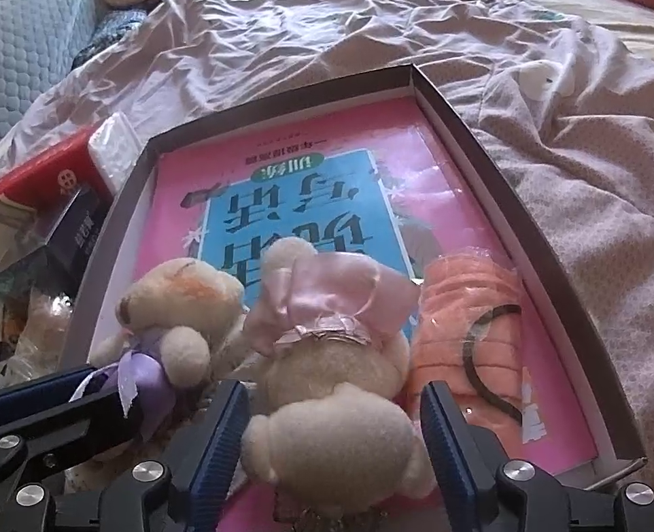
Prompt: Locate the pink dress with one point. If something is missing from the image, reply NOT_FOUND.
Response: (346, 296)

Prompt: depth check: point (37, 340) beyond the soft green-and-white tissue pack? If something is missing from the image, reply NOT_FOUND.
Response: NOT_FOUND

Prompt: Does the photo show a purple dress?
Response: Yep.

Prompt: Taking depth into account, what's the distance between the shallow grey tray seen at (558, 296) and point (218, 362)? Answer in centimeters. No need to be exact. Tell me briefly. If something is missing from the image, reply NOT_FOUND.
Response: The distance is about 14 cm.

